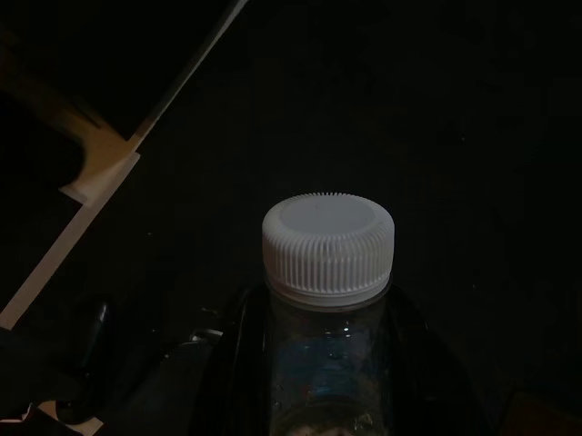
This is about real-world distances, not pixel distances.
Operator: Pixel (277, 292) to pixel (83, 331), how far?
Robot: 53.0 centimeters
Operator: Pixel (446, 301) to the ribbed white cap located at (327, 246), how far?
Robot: 53.7 centimeters
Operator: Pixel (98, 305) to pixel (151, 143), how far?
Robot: 25.3 centimeters
